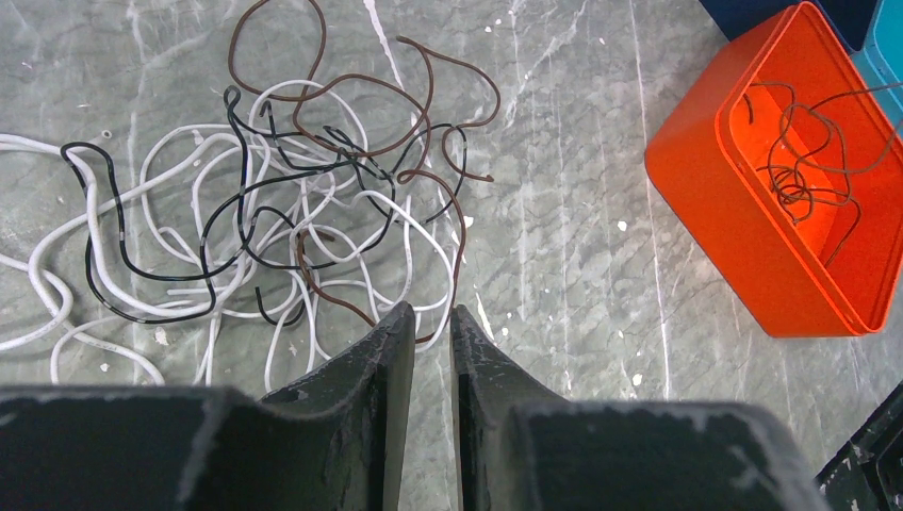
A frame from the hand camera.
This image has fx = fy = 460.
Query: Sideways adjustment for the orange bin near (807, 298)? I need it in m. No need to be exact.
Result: Something like 0.24 m right.
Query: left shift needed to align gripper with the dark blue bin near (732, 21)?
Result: no
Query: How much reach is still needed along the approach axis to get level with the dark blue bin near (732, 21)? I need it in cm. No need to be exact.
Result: Approx. 31 cm.
